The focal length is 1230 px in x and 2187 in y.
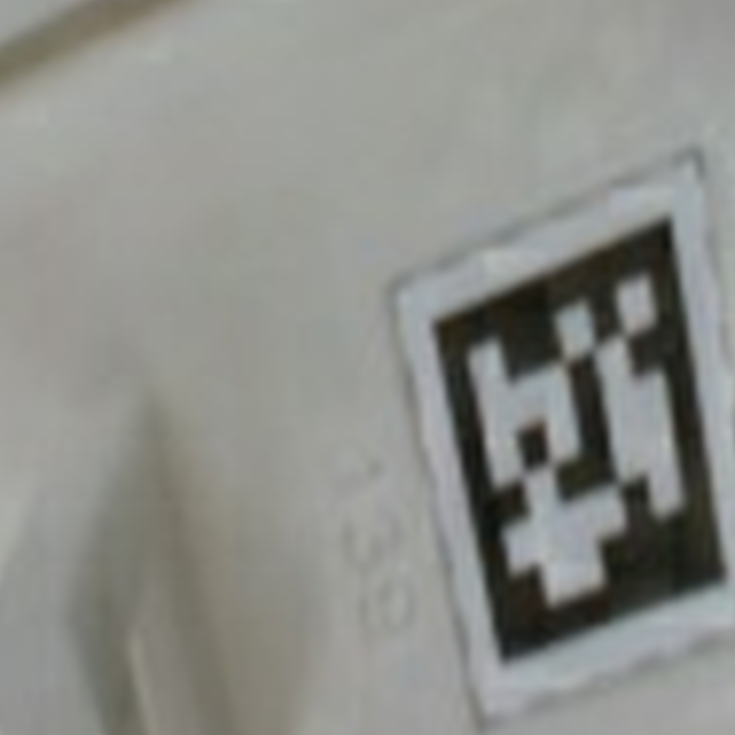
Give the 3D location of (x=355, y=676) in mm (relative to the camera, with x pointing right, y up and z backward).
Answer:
(-1, -15, -110)

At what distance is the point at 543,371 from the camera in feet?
0.328

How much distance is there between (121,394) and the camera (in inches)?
4.16

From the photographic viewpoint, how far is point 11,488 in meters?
0.110

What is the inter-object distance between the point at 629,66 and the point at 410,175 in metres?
0.018

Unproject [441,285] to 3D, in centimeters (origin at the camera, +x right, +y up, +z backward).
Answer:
(0.6, 0.4, -9.9)

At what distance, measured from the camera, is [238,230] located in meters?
0.100

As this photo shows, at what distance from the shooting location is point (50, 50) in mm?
100

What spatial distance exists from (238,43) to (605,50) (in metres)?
0.028

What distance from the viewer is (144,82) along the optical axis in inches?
3.88

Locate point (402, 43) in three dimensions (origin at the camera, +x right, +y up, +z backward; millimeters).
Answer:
(3, 14, -94)

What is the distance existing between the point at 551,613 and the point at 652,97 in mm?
28

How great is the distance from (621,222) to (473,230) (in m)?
0.012

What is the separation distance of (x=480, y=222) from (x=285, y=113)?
0.016 meters

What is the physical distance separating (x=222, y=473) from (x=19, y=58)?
25mm

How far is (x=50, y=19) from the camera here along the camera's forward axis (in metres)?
0.097

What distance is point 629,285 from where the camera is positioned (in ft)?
0.318

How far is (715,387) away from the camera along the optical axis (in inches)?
3.87
